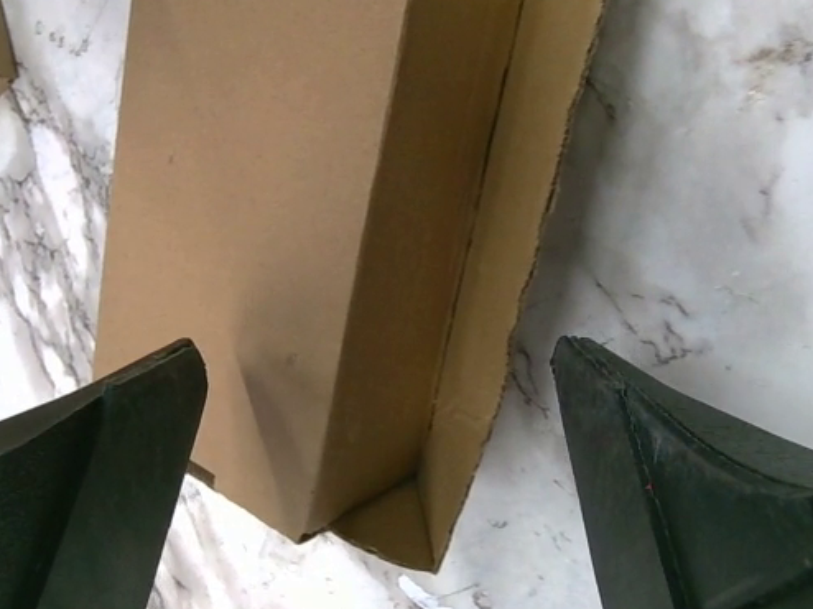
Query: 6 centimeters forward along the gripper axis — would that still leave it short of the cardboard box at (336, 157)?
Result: no
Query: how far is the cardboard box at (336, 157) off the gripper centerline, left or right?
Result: 0.9 centimeters left
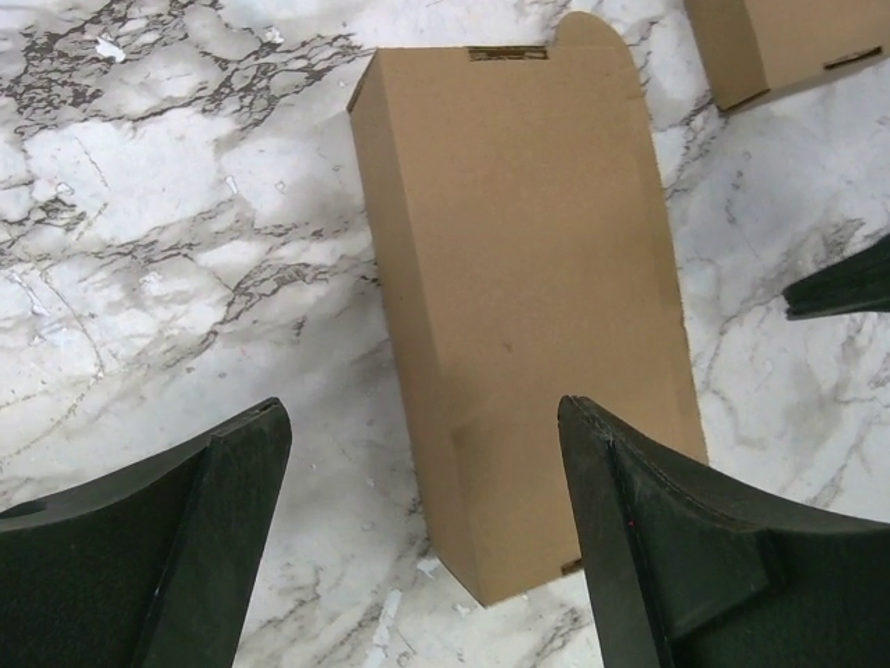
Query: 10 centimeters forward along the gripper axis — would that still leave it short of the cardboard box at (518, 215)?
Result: no
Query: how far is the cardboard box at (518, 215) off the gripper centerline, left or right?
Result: 3.0 centimeters right
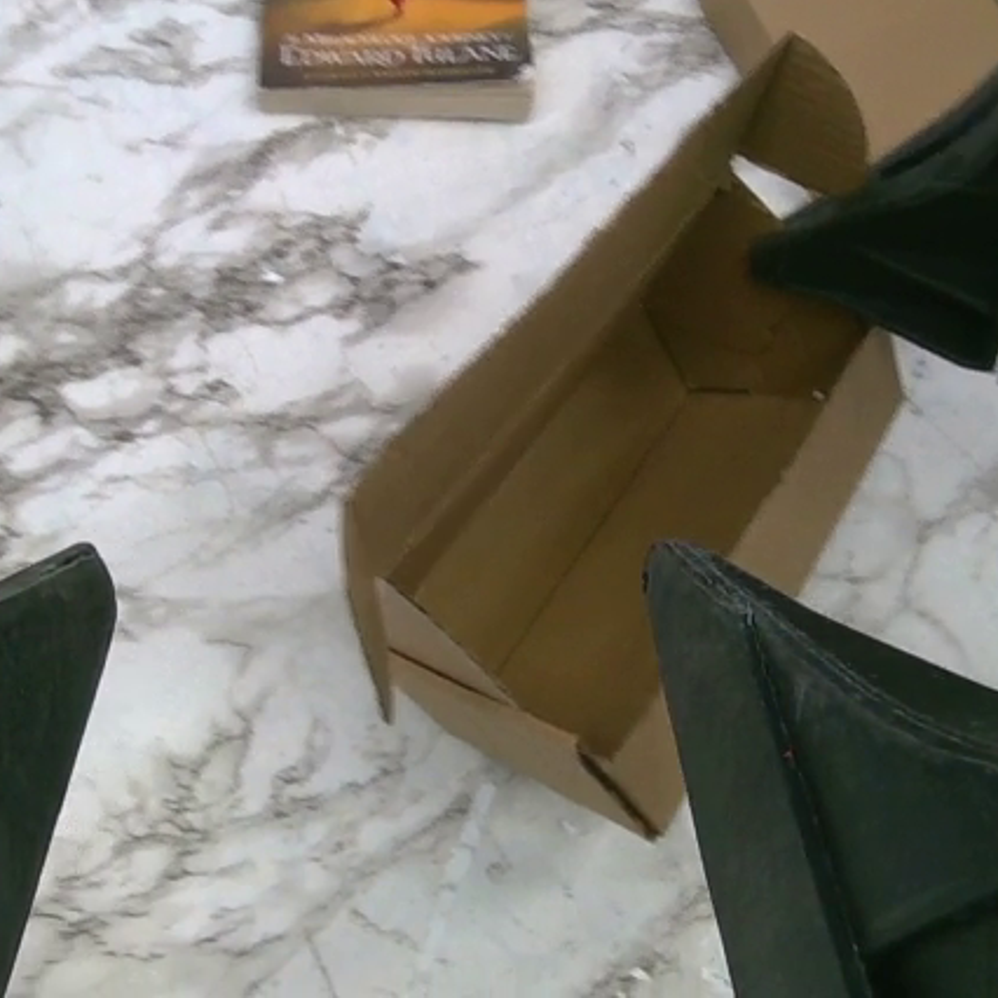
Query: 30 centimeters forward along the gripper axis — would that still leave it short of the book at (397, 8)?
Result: yes
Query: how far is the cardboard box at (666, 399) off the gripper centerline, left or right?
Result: 10.7 centimeters right
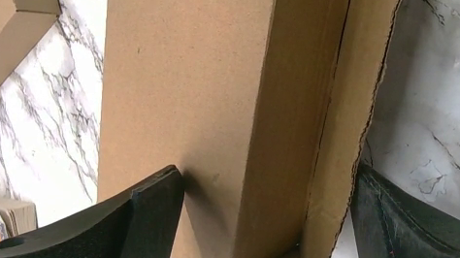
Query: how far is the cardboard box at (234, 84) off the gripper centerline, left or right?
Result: 0.9 centimeters left
